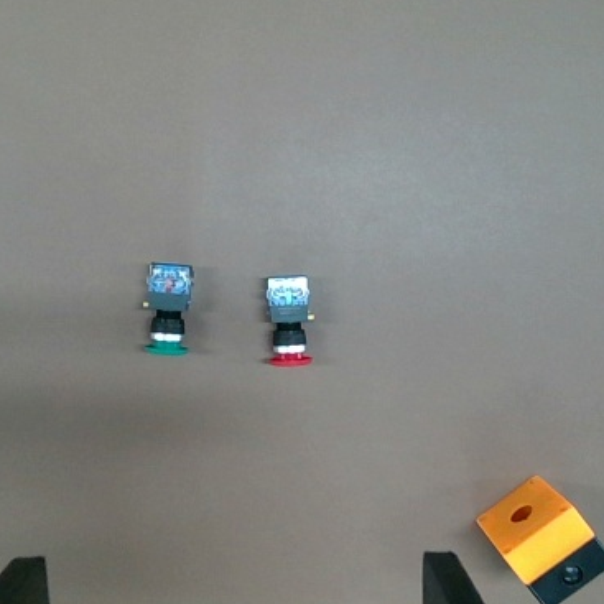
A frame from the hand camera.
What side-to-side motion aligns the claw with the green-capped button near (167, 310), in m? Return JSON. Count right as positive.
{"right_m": -0.081}
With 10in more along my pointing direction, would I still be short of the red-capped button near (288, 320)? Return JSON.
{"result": true}
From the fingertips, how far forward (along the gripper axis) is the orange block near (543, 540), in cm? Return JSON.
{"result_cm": 34.9}
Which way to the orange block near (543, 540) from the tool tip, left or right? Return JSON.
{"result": "right"}
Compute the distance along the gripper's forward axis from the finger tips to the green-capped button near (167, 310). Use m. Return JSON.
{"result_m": 0.389}
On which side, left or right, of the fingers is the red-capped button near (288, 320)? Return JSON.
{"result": "right"}
